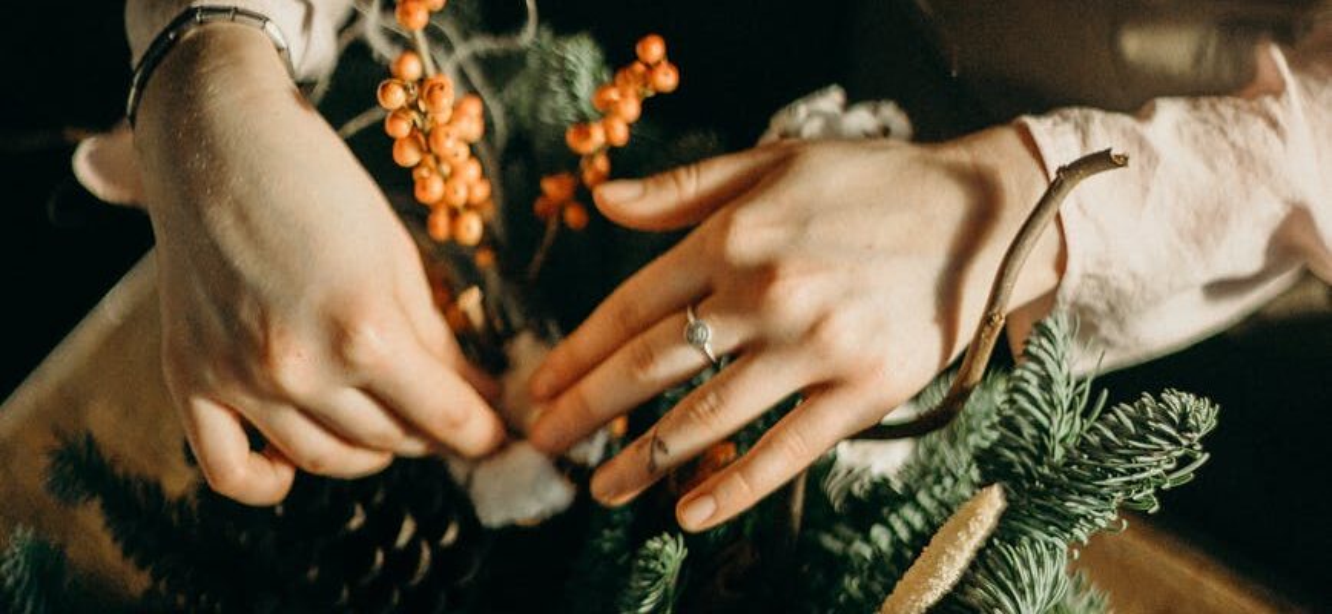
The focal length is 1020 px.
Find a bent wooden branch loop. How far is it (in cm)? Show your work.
Pixel: (998, 300)
Edges: (903, 438), (1105, 149)
Size in the image = sqrt((1105 - 903)^2 + (438 - 149)^2) = 353 px
True size: about 9.4 cm
Depth = focal length * true size / size in the image = 1020 * 9.4 / 353 = 27.2 cm
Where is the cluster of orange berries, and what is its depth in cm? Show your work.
Pixel: (606, 129)
Edges: (548, 218), (665, 40)
Size in the image = sqrt((665 - 548)^2 + (218 - 40)^2) = 213 px
True size: about 7.2 cm
Depth = focal length * true size / size in the image = 1020 * 7.2 / 213 = 34.5 cm
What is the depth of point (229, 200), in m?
0.330
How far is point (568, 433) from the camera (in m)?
0.332
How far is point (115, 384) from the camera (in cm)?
44.4
